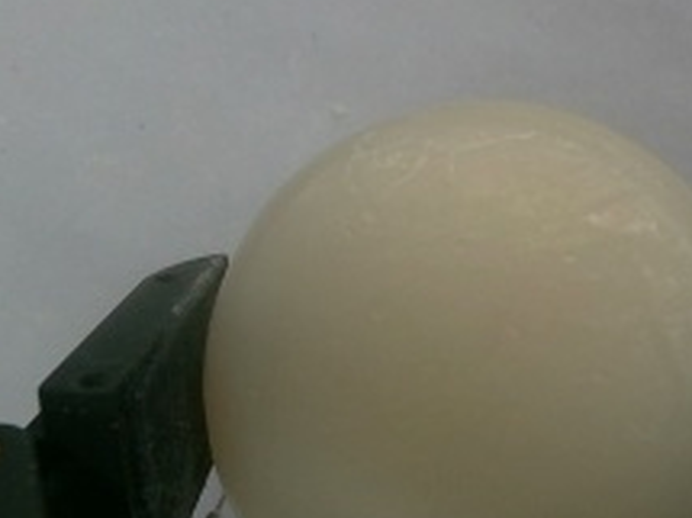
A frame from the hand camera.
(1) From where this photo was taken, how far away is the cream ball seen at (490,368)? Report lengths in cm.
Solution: 6.4 centimetres.
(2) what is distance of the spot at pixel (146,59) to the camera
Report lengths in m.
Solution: 0.134 metres.
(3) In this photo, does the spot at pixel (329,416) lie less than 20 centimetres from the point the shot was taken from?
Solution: Yes.
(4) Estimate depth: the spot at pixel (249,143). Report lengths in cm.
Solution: 12.9 centimetres.
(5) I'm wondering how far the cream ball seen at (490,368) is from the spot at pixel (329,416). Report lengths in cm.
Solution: 1.6 centimetres.
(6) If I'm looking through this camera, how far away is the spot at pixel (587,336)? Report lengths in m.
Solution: 0.064 metres.
